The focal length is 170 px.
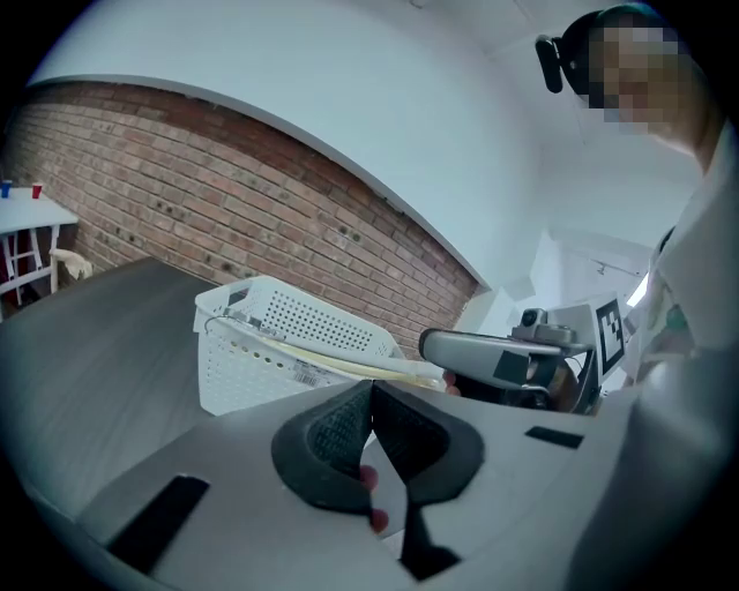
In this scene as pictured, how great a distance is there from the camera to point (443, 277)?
1112mm

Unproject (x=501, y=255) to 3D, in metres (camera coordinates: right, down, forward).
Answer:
(0.973, -0.290, 1.099)

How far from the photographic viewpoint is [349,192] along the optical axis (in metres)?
0.706

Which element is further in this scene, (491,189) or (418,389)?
(491,189)

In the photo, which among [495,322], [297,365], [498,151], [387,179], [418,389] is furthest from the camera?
[495,322]

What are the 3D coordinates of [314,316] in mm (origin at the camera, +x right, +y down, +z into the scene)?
(-142, 57, 432)

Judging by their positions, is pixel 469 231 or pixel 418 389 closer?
pixel 418 389

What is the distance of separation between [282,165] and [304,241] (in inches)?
13.03

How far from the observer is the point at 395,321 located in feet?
3.475

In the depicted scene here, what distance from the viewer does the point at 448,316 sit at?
1.275 metres

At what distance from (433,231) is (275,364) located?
2.869 ft

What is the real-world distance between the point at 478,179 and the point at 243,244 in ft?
4.064

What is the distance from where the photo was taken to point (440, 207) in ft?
2.514

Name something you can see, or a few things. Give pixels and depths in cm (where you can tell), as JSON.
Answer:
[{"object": "hangers", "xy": [346, 364]}, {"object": "basket", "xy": [275, 351], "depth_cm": 18.2}]

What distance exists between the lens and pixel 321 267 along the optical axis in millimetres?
771

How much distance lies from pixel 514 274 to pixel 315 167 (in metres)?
1.411

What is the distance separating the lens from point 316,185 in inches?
25.32

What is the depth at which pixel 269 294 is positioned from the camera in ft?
1.301
